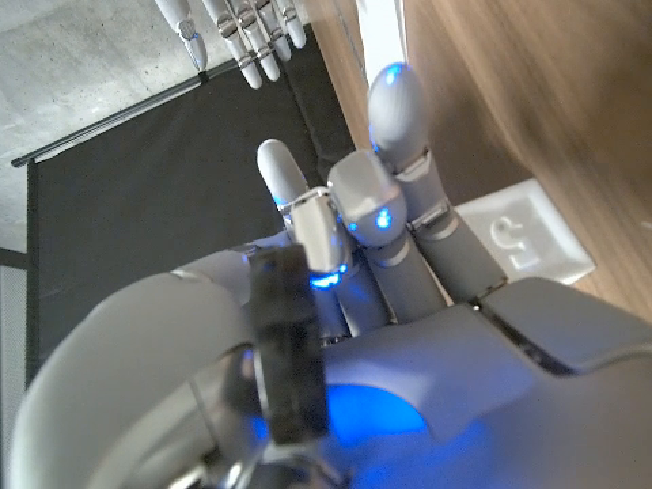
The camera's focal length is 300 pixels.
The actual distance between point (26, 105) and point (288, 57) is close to 947 millimeters.
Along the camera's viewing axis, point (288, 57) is 348 millimeters out.
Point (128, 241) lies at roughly 751 millimeters from the camera.
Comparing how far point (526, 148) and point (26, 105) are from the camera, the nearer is point (526, 148).
